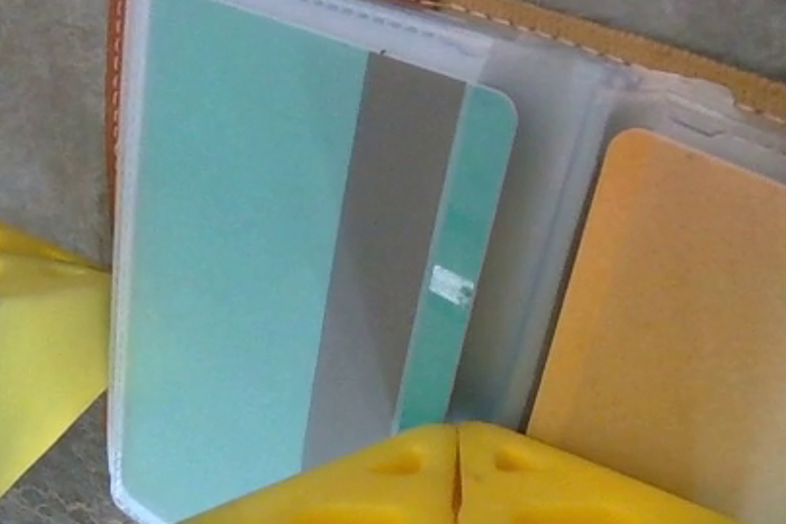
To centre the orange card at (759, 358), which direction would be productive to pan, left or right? Right
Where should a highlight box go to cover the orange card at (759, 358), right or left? Right
